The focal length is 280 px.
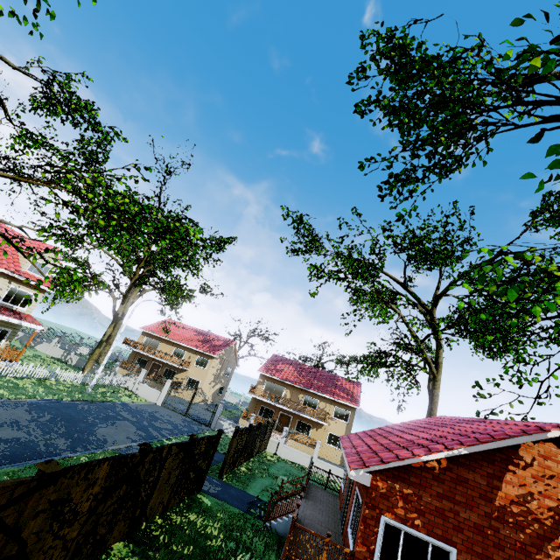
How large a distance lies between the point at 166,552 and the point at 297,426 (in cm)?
2928

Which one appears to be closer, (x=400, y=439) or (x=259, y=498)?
(x=400, y=439)

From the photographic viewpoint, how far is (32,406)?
15828 millimetres

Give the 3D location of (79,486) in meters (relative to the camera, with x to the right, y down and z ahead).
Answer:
(-4.30, 4.43, 6.00)

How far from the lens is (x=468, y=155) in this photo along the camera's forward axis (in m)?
5.94

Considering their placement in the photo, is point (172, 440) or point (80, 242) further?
point (80, 242)

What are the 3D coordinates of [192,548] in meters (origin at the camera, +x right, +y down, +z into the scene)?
(-2.66, 8.18, 8.54)

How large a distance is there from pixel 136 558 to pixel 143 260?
27961 millimetres

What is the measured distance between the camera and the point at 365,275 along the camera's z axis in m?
23.9

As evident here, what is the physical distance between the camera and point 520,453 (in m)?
8.36

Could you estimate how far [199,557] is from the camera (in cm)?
814

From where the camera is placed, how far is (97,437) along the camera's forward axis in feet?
48.6

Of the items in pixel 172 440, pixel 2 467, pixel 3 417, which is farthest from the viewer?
pixel 172 440

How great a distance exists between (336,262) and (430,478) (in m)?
17.6

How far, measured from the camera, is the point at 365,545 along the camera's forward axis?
808 centimetres

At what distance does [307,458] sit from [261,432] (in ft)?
19.8

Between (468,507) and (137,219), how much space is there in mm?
11477

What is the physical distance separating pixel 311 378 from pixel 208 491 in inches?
1060

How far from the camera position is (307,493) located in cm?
1485

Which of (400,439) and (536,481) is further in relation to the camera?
(400,439)

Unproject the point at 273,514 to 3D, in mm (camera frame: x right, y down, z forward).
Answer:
(-294, 10528, 12547)

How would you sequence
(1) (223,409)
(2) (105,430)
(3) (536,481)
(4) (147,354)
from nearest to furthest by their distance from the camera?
(3) (536,481) < (2) (105,430) < (4) (147,354) < (1) (223,409)

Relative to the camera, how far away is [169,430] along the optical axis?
21094 millimetres
